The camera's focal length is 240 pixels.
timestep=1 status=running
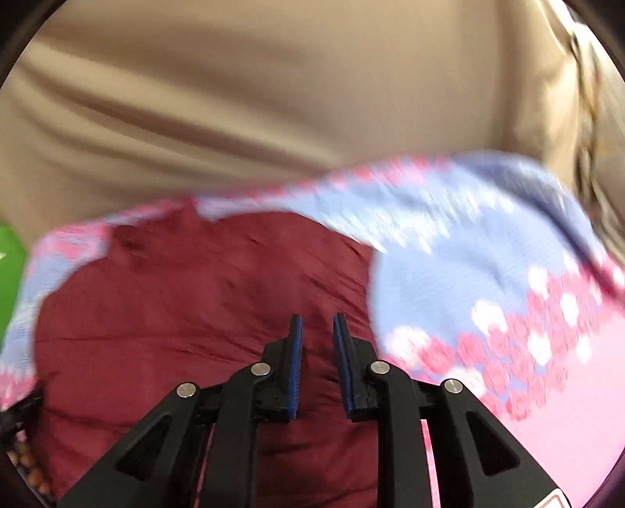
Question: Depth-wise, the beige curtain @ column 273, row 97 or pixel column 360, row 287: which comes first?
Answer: Pixel column 360, row 287

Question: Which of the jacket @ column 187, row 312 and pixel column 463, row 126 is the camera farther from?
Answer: Pixel column 463, row 126

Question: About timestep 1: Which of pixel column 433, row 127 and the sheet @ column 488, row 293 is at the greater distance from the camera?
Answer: Pixel column 433, row 127

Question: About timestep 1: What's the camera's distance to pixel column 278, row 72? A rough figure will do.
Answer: 214mm

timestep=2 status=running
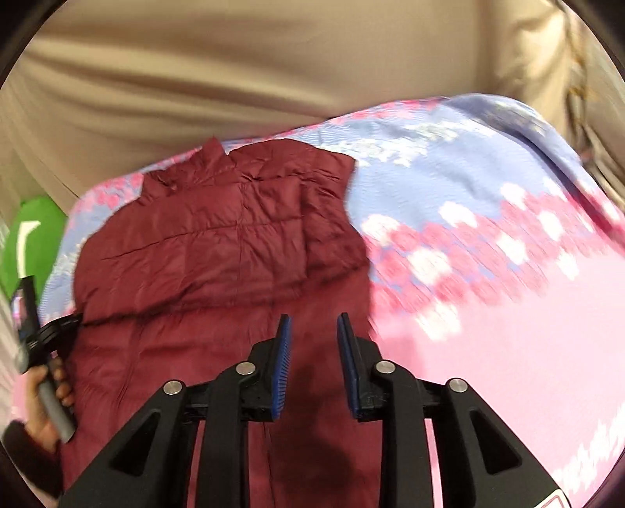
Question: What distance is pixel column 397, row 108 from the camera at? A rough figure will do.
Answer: 346mm

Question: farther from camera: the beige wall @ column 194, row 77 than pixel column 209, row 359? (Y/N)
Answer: Y

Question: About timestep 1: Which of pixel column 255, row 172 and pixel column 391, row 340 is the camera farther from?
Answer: Pixel column 255, row 172

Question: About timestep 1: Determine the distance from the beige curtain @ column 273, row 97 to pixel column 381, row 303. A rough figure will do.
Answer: 265mm

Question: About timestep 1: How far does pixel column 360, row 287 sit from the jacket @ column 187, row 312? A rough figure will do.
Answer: 159mm

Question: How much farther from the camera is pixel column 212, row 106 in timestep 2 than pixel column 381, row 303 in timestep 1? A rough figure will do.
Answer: 101mm

